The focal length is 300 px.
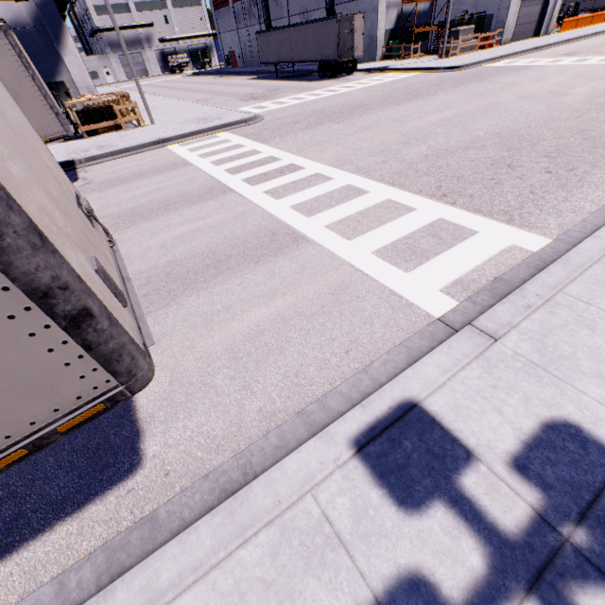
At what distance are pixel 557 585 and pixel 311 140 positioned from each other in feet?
41.6

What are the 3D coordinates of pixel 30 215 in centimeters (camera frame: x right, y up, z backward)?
(-123, 40, -137)

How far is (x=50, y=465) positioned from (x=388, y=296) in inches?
175

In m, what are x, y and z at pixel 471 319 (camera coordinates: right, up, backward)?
(2.15, -0.21, -3.86)

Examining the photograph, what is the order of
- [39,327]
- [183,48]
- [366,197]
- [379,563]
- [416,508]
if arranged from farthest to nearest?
[183,48]
[366,197]
[416,508]
[379,563]
[39,327]

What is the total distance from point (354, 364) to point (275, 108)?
760 inches

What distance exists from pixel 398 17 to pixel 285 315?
130ft

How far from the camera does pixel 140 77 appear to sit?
6931 centimetres

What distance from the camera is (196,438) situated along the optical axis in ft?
10.3

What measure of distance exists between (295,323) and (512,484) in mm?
2807

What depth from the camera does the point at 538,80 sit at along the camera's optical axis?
50.4ft

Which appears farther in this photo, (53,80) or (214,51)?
(214,51)

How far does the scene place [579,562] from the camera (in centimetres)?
195

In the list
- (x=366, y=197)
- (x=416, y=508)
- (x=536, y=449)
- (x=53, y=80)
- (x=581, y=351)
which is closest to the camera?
(x=416, y=508)

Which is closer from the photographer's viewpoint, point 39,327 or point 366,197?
point 39,327

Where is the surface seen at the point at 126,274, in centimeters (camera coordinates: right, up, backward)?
(-170, 27, -291)

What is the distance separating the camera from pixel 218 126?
48.7ft

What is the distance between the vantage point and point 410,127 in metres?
11.4

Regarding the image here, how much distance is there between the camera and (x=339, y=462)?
2.54 meters

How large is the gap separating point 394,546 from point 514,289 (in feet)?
11.8

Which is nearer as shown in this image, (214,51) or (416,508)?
(416,508)

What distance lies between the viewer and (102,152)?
42.4 ft

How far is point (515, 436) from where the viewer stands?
2564 mm
